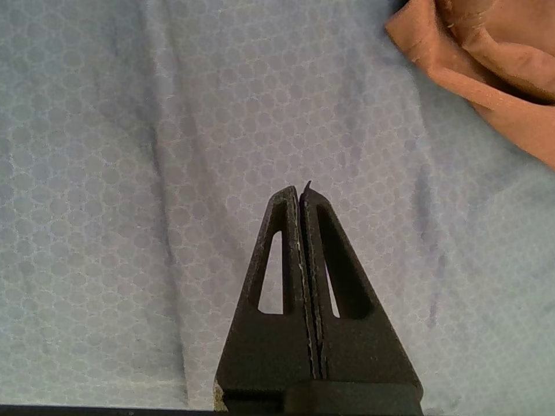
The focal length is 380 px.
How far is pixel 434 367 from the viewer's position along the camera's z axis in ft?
0.775

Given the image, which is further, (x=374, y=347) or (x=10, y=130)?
(x=10, y=130)

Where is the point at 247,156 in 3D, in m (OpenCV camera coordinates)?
(-0.014, -0.023, 0.171)

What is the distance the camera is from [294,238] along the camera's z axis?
0.098 m

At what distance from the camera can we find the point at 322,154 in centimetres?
18.8

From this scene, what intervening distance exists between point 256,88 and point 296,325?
0.122 m

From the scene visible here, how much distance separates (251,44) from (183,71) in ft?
0.114

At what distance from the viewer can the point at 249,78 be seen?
0.170 metres

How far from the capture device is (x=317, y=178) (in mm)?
187

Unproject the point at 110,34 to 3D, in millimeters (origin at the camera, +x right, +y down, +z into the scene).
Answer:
(-66, -68, 146)

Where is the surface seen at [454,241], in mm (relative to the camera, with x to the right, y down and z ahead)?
(103, 20, 224)

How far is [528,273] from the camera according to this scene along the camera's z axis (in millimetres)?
247

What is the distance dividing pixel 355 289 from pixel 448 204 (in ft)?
0.518

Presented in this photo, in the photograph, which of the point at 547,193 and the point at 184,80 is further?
the point at 547,193

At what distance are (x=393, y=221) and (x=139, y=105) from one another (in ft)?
0.460

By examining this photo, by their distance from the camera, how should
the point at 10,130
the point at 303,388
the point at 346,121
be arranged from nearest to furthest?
the point at 303,388
the point at 10,130
the point at 346,121

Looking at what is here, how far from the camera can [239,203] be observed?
16.9 cm

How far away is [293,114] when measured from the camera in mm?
180

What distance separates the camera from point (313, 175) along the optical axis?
0.612 ft

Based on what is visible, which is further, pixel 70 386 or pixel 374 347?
pixel 70 386

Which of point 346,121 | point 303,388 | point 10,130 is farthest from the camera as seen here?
point 346,121

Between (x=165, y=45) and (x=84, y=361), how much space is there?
0.141 m

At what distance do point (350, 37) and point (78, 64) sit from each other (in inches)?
4.99
